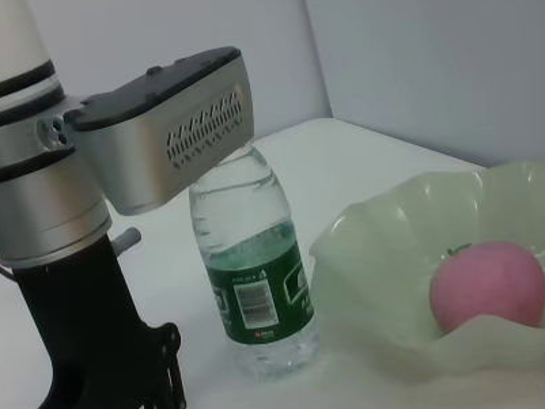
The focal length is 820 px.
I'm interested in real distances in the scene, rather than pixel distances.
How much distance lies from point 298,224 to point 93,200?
36.5 centimetres

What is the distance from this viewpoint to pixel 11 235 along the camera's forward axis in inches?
14.46

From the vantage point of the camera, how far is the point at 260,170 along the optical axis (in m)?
0.484

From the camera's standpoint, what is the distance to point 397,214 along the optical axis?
1.931ft

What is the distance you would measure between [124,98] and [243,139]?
0.237 feet

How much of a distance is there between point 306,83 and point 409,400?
56.9 cm

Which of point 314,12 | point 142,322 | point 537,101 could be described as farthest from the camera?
point 314,12

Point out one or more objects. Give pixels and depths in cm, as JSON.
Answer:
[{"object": "bottle", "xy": [257, 265], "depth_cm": 48.5}, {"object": "pale green fruit plate", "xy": [383, 269], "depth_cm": 57.0}]

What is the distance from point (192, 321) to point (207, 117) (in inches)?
10.72

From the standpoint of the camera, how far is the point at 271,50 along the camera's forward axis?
0.947 m

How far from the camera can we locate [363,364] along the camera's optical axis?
0.511m

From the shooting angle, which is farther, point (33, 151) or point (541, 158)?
point (541, 158)

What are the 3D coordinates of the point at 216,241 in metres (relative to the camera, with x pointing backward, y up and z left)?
(-0.485, -0.022, 0.033)

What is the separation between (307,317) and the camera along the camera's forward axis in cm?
51.3

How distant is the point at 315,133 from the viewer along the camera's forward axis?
947 mm

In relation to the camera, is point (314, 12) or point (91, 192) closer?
point (91, 192)

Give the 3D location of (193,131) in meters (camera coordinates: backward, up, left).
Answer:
(-0.365, 0.033, 0.035)

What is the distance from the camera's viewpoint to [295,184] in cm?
82.1
